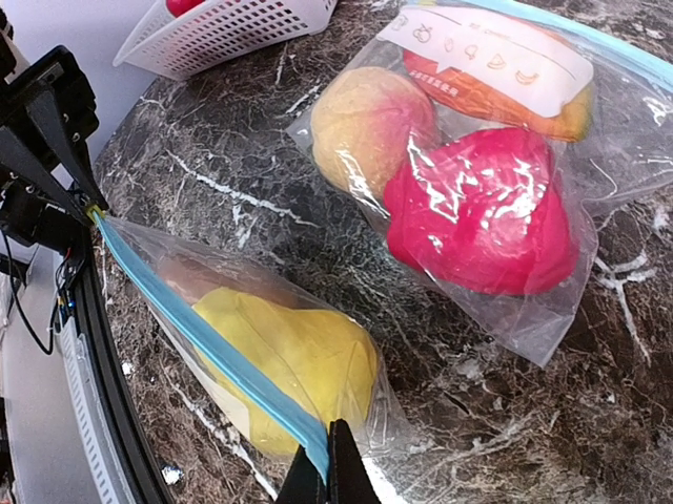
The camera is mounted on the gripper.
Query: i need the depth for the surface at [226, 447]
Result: approx. 22.3 centimetres
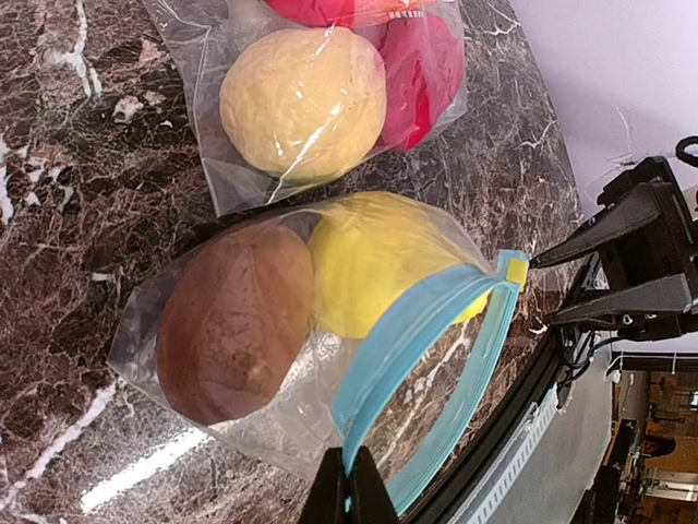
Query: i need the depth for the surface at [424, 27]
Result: approx. 16.6 centimetres
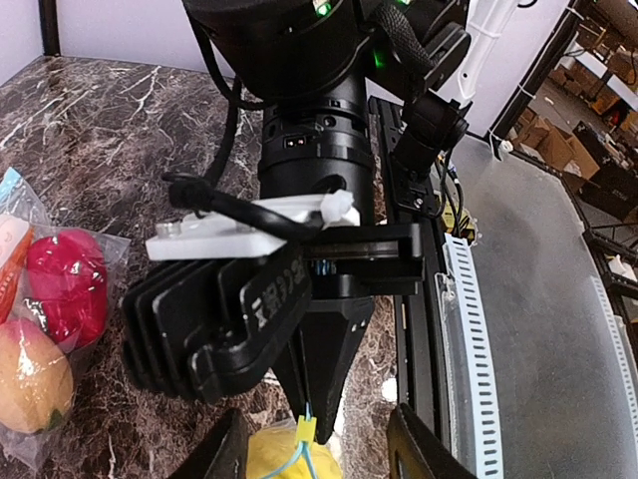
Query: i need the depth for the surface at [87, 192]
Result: approx. 33.2 centimetres
